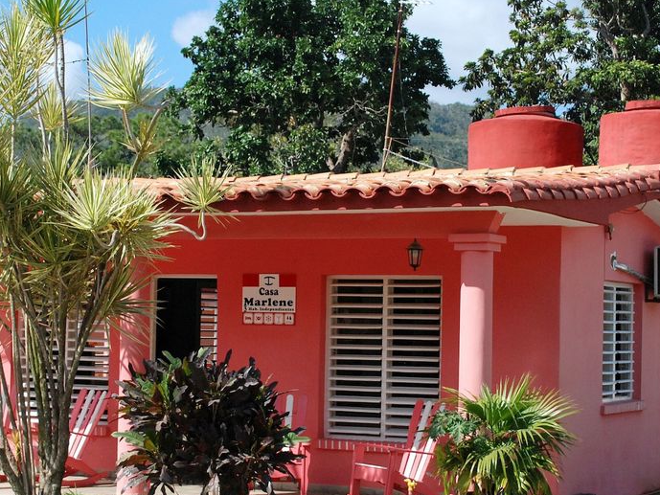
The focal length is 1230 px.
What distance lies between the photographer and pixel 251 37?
25.9 m

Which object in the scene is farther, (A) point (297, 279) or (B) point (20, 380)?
(A) point (297, 279)

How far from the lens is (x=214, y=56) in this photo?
1037 inches

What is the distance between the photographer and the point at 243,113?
26136 mm

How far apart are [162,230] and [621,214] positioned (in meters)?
4.93

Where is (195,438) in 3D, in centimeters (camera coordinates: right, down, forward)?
(-95, 135, 871)

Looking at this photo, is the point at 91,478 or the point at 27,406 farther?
the point at 91,478

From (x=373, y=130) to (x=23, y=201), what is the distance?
17.2m

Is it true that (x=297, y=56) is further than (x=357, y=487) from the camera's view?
Yes

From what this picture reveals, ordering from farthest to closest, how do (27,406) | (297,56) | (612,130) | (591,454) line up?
1. (297,56)
2. (612,130)
3. (591,454)
4. (27,406)

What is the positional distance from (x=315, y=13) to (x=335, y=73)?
5.13 ft

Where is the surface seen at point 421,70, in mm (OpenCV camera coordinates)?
(1974, -3803, 26297)

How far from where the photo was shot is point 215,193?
9.38 metres

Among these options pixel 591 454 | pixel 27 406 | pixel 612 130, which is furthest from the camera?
pixel 612 130

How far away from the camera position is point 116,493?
10.9 m

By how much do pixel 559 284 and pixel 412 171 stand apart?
1619mm

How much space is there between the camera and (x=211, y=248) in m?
12.0

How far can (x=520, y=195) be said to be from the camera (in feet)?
29.6

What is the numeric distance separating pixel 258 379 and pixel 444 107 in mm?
68538

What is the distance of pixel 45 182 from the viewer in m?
9.05

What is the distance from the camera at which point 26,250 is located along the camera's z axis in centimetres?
925

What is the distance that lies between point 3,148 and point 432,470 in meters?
4.47

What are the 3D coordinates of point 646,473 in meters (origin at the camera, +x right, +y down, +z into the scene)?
(3.24, 2.31, 12.47)
